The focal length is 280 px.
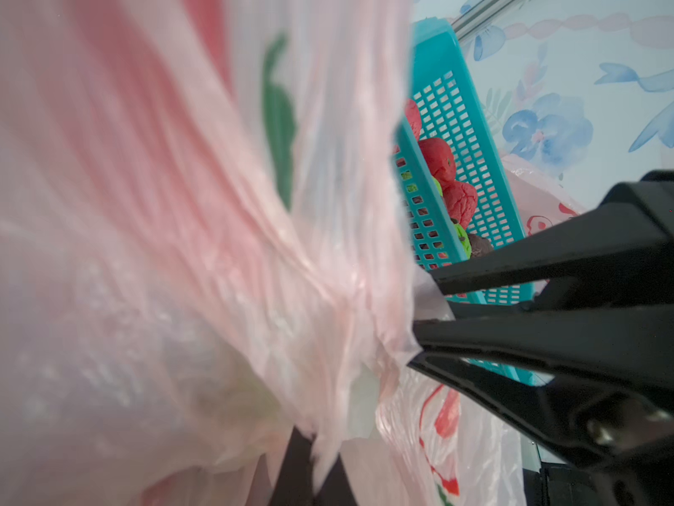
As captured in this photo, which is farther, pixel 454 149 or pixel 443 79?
pixel 454 149

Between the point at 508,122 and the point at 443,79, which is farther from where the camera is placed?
the point at 508,122

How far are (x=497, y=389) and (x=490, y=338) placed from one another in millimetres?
31

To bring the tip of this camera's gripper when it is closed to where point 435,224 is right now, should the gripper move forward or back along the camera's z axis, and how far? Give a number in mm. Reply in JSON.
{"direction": "forward", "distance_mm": 138}

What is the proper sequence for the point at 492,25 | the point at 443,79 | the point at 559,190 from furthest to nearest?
the point at 492,25, the point at 559,190, the point at 443,79

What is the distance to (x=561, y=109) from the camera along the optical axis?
59.0 cm

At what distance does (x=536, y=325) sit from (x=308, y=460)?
0.073 m

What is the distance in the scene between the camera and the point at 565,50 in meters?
0.579

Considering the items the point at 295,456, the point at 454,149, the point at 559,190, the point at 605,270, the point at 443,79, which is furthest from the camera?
the point at 559,190

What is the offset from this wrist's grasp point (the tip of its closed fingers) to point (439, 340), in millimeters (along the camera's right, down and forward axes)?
(42, -25, 3)

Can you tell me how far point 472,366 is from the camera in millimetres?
110

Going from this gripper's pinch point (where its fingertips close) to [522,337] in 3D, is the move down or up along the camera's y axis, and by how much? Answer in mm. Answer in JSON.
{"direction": "up", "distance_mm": 29}

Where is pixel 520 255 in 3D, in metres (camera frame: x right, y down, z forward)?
(0.061, 0.001, 0.101)

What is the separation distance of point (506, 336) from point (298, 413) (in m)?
0.067

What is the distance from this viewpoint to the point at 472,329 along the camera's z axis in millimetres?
94

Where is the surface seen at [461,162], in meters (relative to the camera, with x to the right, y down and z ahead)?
(0.174, -0.119, 0.422)

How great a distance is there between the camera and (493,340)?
0.089 meters

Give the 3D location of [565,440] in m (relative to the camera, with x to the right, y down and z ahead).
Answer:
(0.077, 0.059, 0.102)

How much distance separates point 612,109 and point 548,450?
26.62 inches

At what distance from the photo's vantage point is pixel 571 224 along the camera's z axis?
4.01 inches

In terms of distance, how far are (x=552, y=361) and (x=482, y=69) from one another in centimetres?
75.2

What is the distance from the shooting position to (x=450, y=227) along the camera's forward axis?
22.4 cm

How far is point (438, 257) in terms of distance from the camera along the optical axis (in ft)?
0.822

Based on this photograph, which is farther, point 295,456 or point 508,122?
point 508,122

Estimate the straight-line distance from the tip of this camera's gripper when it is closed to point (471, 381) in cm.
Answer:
5.9

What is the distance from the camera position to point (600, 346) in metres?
0.078

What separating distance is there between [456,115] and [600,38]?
1.275 ft
